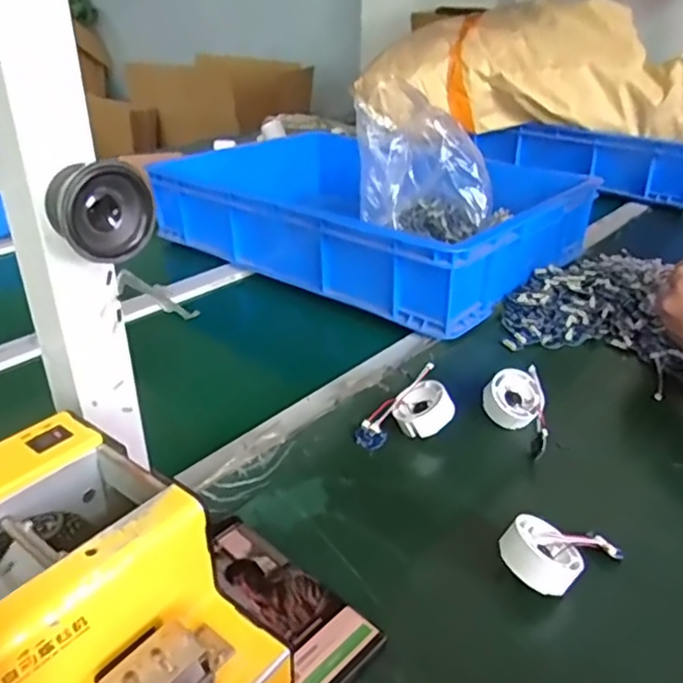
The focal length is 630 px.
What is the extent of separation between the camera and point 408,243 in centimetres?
71.1

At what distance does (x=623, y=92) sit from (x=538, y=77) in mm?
166

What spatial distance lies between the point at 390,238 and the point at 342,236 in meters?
0.072

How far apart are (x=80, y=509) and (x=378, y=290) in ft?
1.656

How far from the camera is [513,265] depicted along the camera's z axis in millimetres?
829

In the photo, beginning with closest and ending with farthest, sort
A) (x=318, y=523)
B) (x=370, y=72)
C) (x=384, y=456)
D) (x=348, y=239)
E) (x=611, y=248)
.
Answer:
1. (x=318, y=523)
2. (x=384, y=456)
3. (x=348, y=239)
4. (x=611, y=248)
5. (x=370, y=72)

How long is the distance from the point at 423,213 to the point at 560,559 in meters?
0.608

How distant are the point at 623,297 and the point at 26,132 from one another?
28.55 inches

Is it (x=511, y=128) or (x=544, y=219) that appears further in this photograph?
(x=511, y=128)

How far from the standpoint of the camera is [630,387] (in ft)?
2.241

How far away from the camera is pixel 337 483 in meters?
0.535

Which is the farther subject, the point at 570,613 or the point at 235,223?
the point at 235,223

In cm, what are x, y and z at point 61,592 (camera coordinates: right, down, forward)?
(-11.6, 10.4, 25.9)

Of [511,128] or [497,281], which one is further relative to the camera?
[511,128]

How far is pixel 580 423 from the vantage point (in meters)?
0.627

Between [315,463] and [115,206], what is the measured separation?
29.3cm

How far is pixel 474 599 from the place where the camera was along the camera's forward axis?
0.427 m

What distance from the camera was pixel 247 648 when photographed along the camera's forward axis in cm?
31.0

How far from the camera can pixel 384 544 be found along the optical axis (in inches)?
18.63

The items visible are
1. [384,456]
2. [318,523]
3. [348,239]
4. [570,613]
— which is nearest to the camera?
[570,613]

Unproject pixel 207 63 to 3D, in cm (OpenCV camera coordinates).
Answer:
(-47.8, -99.3, 227.9)

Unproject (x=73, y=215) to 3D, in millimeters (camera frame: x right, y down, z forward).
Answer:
(-140, -66, 332)

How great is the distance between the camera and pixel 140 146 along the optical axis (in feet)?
8.462
